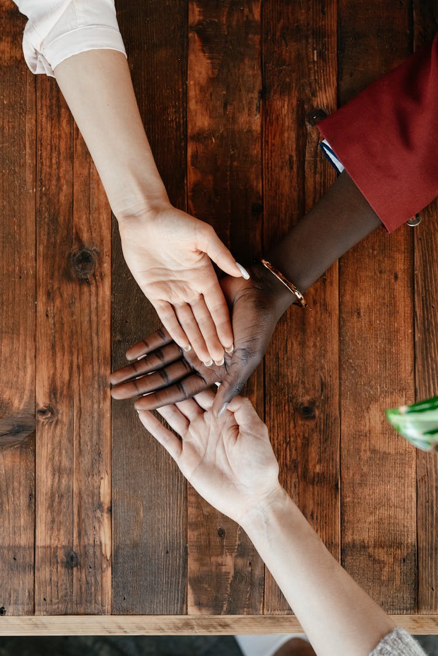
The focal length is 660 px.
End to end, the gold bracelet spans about 6.7 centimetres.
